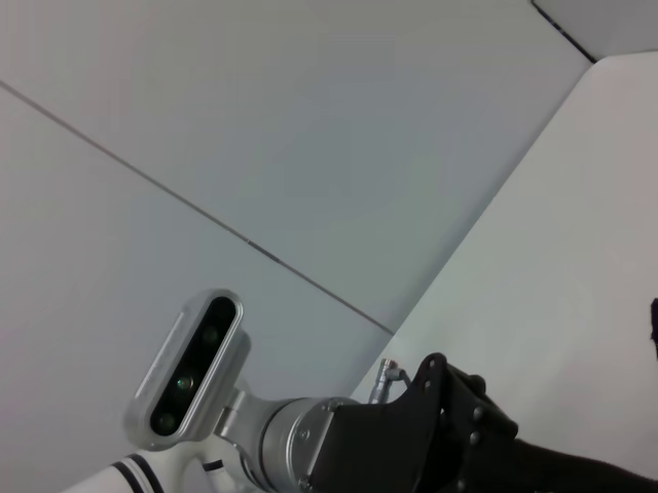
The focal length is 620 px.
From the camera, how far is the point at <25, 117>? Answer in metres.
Approx. 0.602 m.
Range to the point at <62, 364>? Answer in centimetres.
Approx. 66.8 cm.
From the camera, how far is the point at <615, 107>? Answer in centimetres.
Approx. 63.6 cm.
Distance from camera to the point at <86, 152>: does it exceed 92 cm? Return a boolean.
False
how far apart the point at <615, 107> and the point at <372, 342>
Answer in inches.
Approx. 14.6 in.
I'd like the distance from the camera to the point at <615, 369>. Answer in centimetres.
Approx. 45.2 cm.
